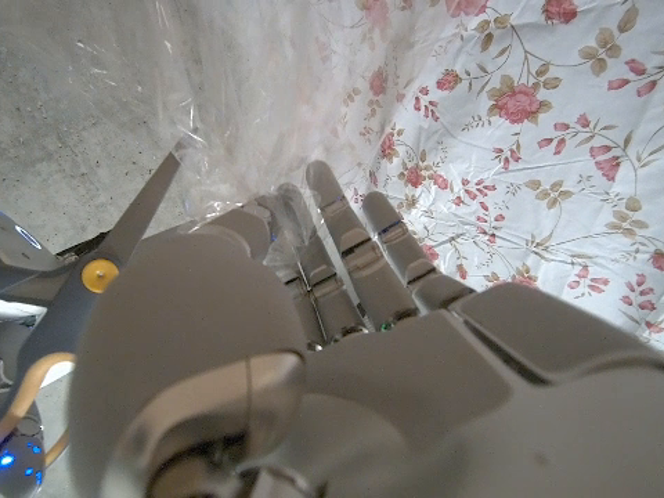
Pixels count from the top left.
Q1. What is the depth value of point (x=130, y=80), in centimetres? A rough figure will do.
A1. 69

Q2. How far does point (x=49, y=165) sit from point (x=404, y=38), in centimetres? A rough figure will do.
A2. 77

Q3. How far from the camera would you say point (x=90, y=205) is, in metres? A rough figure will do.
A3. 0.69

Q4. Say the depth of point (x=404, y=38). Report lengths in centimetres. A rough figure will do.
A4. 61

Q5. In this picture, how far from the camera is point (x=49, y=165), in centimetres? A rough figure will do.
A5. 61

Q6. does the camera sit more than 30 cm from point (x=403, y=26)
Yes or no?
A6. Yes

